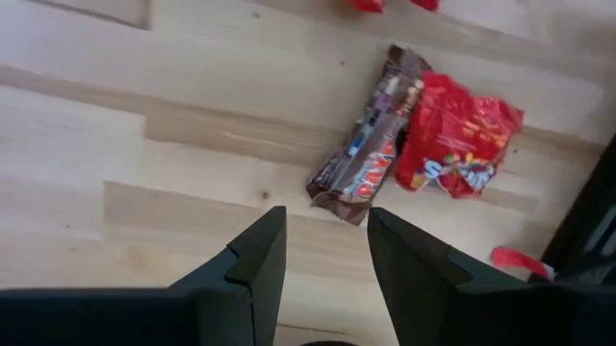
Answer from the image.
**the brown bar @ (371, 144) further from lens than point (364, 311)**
no

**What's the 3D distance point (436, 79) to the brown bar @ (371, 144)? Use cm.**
4.5cm

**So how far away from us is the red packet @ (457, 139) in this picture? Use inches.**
6.3in

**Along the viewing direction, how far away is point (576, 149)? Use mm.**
193mm

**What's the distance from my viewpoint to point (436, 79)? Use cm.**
15.5cm

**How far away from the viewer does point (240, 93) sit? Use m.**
0.170m

